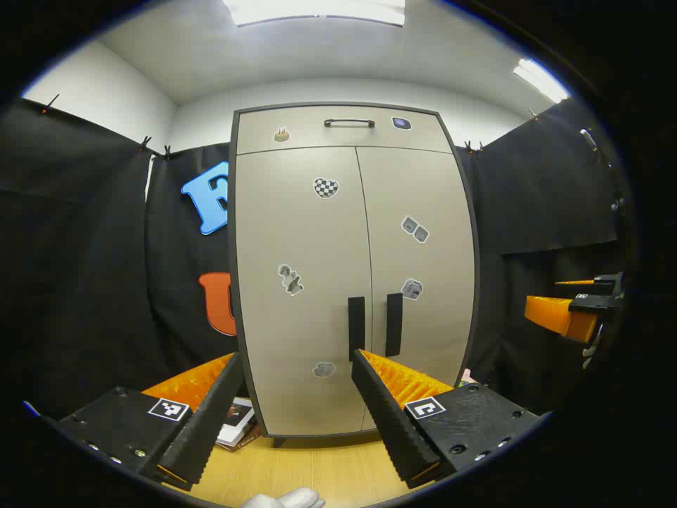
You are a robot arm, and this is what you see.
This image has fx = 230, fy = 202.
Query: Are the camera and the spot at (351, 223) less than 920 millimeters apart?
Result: Yes.
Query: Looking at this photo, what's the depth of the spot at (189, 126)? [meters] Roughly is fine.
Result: 1.19 meters.
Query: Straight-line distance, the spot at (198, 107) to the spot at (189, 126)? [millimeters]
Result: 263 millimeters.
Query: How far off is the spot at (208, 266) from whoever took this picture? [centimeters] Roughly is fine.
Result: 81 centimeters.
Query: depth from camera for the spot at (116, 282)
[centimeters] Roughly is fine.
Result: 50 centimeters.
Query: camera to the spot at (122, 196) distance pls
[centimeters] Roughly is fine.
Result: 54 centimeters.
